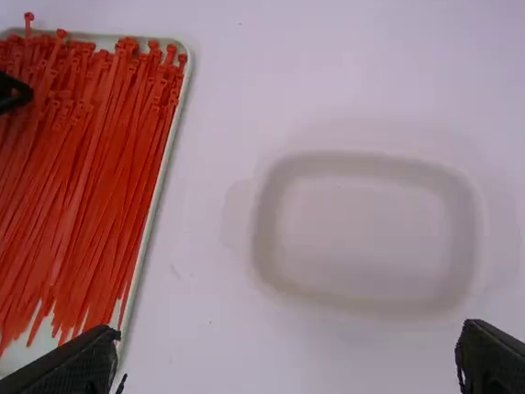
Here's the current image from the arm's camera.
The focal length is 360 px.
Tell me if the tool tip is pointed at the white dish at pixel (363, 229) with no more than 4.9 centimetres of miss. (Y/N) N.
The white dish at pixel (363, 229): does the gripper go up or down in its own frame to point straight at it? down
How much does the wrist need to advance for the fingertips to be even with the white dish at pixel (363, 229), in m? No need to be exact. 0.22
